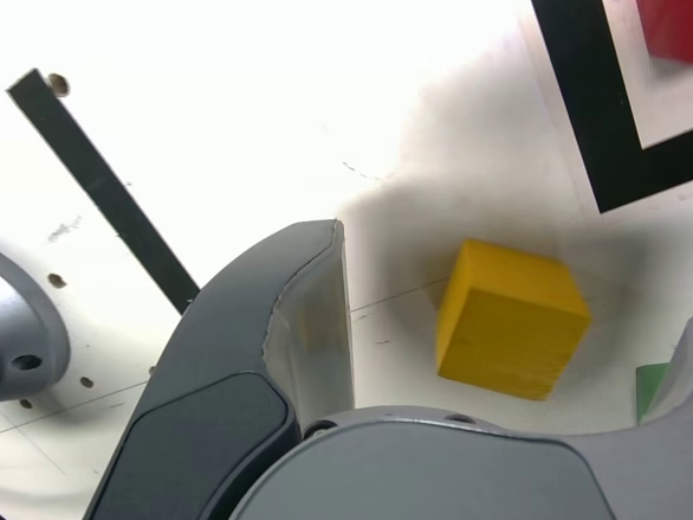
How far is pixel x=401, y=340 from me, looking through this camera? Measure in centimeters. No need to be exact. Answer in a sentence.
From the lens, pixel x=401, y=340 is about 21 cm away.
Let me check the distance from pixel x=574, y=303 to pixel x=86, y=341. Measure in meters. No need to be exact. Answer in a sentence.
As the crow flies, pixel x=574, y=303 to pixel x=86, y=341 is 0.24 m.
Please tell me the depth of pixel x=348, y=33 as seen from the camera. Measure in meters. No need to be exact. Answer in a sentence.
From where the picture was taken, pixel x=348, y=33 is about 0.16 m away.
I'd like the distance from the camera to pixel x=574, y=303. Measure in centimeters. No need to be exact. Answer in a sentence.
Pixel x=574, y=303 appears at a camera distance of 15 cm.
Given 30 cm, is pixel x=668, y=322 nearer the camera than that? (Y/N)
Y
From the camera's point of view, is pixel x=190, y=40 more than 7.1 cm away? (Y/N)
Y
